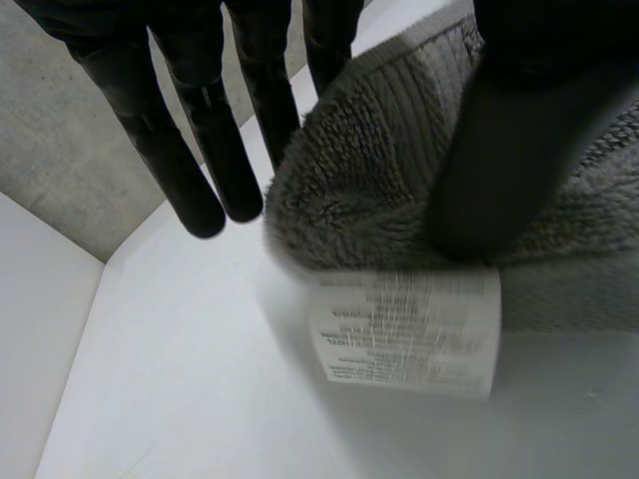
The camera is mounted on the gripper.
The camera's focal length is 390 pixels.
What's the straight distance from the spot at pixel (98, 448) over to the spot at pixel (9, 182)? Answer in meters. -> 0.498 m.
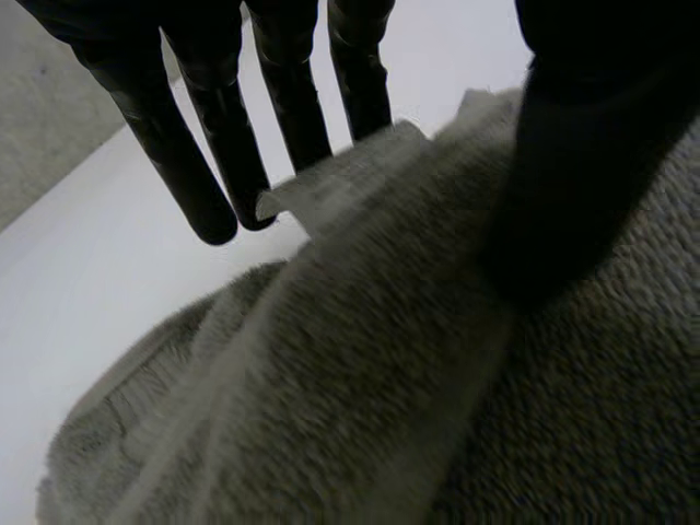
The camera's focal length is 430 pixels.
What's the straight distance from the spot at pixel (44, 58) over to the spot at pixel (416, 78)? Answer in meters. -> 0.446 m.
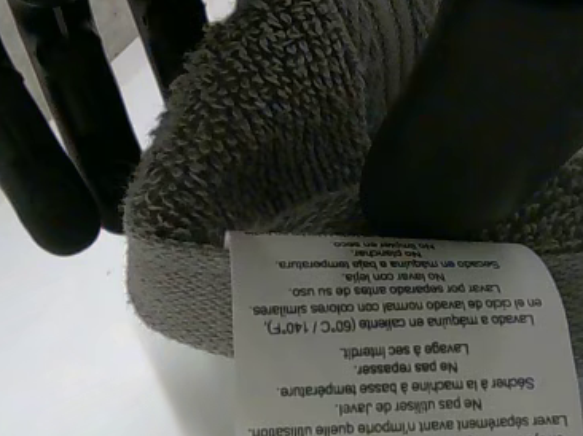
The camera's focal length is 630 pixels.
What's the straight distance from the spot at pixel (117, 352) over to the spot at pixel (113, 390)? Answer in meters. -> 0.022 m.
